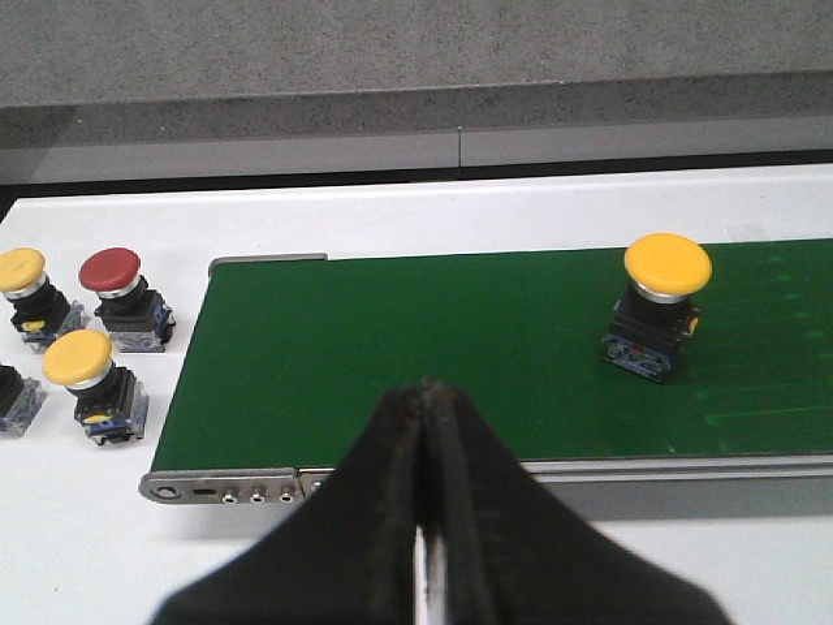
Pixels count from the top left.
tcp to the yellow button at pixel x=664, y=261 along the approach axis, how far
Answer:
7.9 in
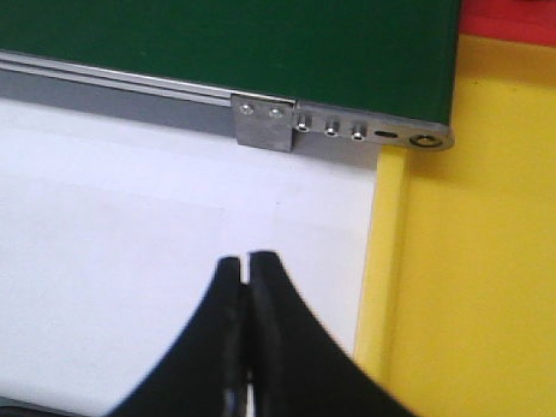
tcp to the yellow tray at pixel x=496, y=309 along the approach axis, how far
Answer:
6.5 in
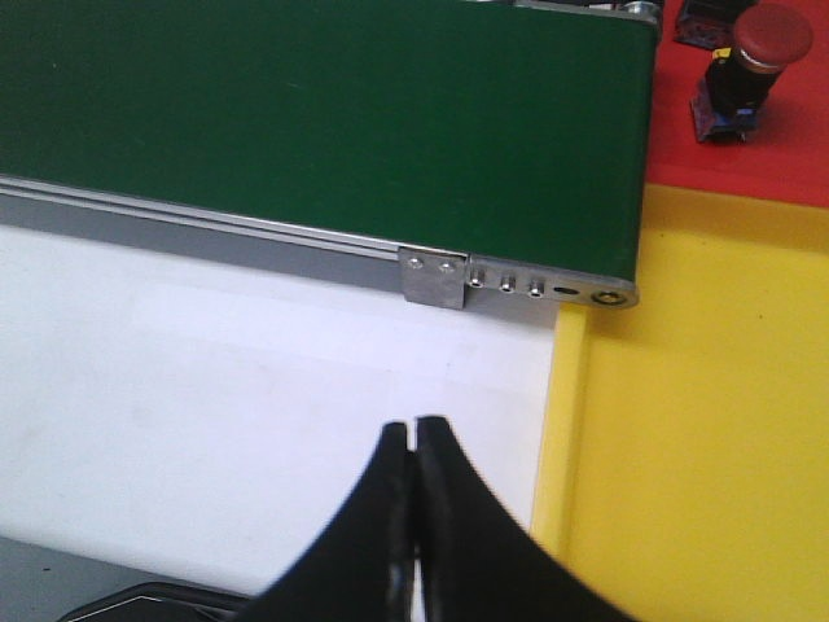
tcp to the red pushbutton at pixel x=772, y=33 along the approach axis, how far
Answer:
9.4 in
